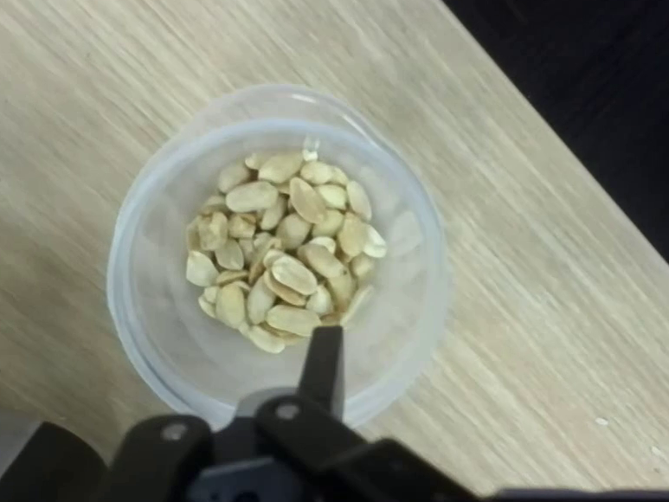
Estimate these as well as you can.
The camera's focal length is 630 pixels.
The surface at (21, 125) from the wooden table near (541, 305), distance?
200 millimeters

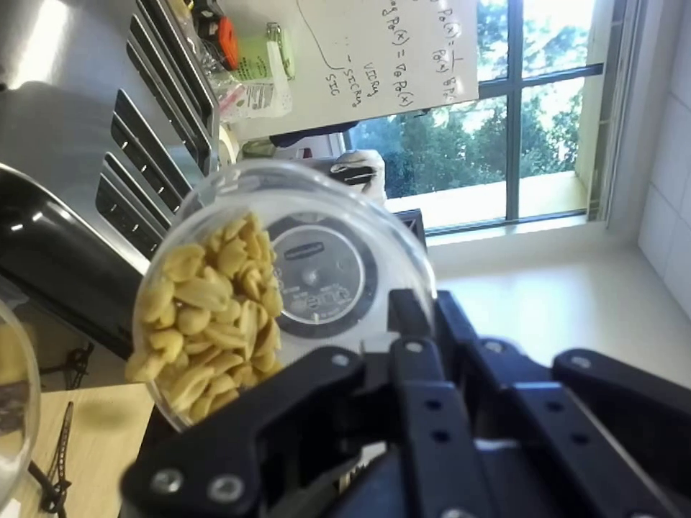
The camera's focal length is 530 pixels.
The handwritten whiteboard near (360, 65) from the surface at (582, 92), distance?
3315 millimeters

